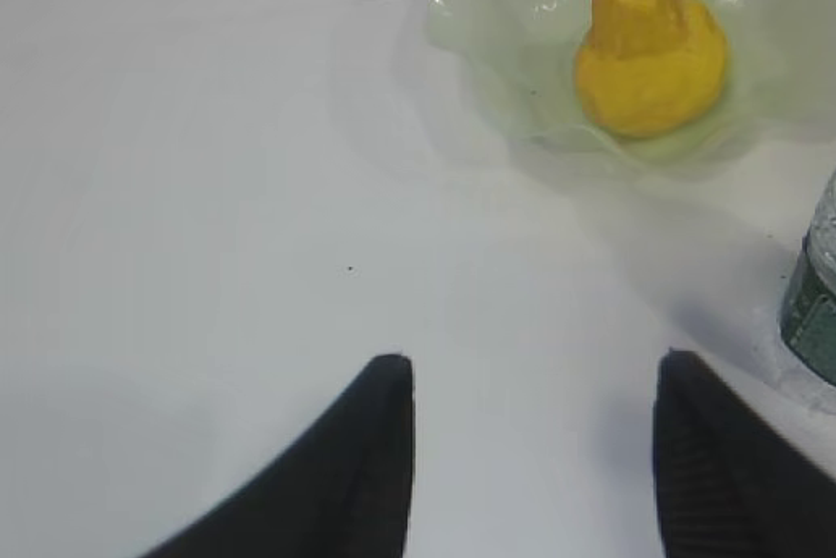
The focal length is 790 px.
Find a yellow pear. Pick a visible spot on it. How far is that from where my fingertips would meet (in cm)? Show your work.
Where the fingertips would meet: pixel (533, 410), depth ≈ 12.0 cm
Yellow pear: pixel (652, 55), depth ≈ 35.6 cm
Forward = object depth - fingertip depth = 35.6 - 12.0 = 23.6 cm
Right of the fingertips ≈ 5.8 cm
Down from the fingertips ≈ -9.7 cm
Distance = sqrt(forward^2 + right^2 + down^2) = sqrt(23.6^2 + 5.8^2 + (-9.7)^2) = 26.2 cm
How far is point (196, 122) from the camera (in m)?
0.433
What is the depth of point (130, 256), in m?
0.385
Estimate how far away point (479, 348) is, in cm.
34.3
